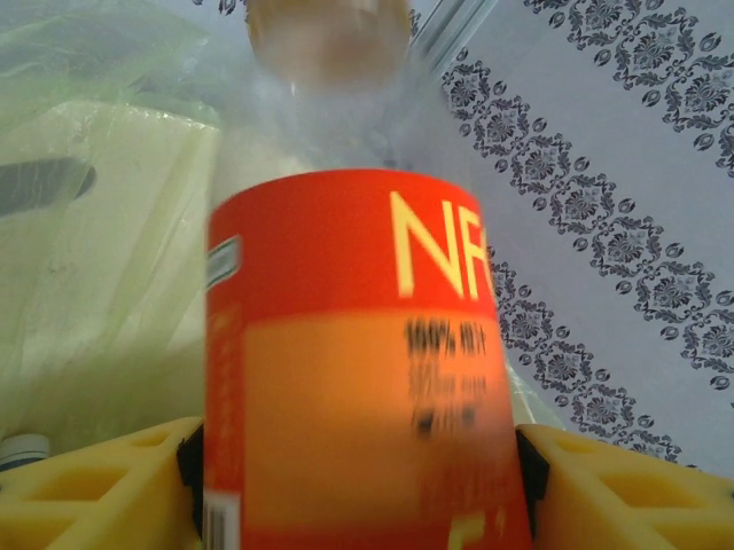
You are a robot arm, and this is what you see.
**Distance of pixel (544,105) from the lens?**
About 46.3 centimeters

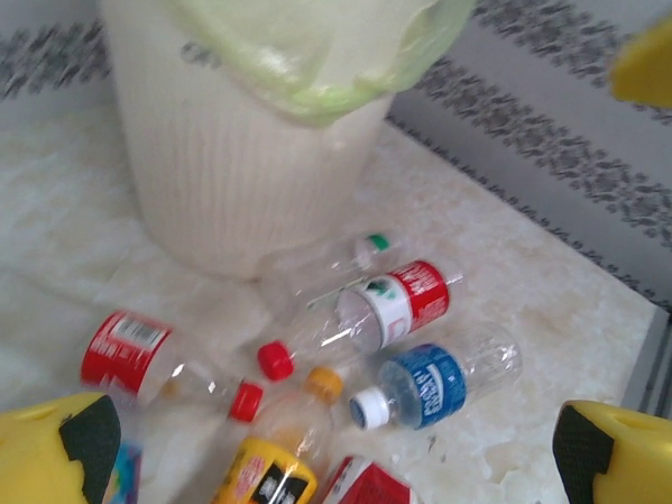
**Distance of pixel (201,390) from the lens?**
About 32.9 centimeters

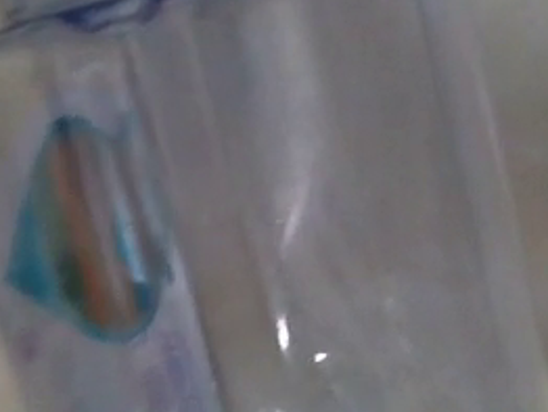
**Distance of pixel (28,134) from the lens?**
About 10.6 centimeters

